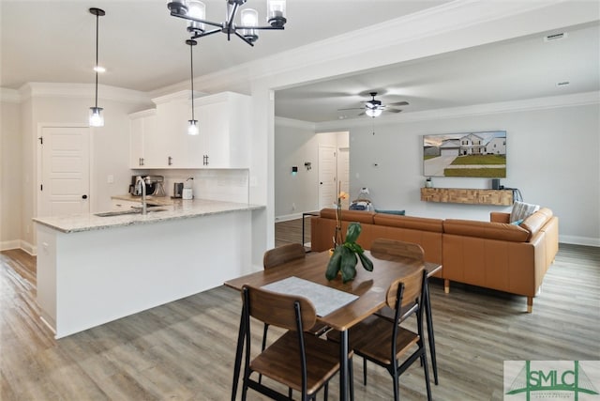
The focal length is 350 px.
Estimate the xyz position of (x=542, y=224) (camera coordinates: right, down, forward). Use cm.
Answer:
(283, 29, 407)

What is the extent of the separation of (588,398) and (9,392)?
3.60 m

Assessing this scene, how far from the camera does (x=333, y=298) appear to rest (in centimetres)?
172

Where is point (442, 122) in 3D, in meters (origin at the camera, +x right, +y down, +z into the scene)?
(3.17, -1.73, 7.71)

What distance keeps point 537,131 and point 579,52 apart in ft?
9.92

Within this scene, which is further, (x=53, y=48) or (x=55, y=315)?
(x=53, y=48)

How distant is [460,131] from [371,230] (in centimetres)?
443

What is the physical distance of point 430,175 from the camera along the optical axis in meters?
7.92

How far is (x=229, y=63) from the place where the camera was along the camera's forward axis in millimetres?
4383

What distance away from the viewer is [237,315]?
3.37 meters

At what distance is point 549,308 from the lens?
11.5 ft

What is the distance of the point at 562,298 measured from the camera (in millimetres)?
3787

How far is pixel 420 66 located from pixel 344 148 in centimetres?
698

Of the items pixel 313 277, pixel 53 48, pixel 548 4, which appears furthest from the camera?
pixel 53 48

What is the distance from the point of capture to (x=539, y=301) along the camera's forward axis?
145 inches

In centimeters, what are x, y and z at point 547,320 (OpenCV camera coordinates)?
(229, 111, 323)

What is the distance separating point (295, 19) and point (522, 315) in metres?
3.50

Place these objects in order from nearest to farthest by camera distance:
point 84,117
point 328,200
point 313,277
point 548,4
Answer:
point 313,277, point 548,4, point 84,117, point 328,200

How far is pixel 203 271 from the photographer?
402 centimetres

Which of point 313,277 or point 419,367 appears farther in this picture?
point 419,367

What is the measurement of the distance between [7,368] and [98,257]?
0.99m

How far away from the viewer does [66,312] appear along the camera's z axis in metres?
2.96

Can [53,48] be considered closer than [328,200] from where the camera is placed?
Yes
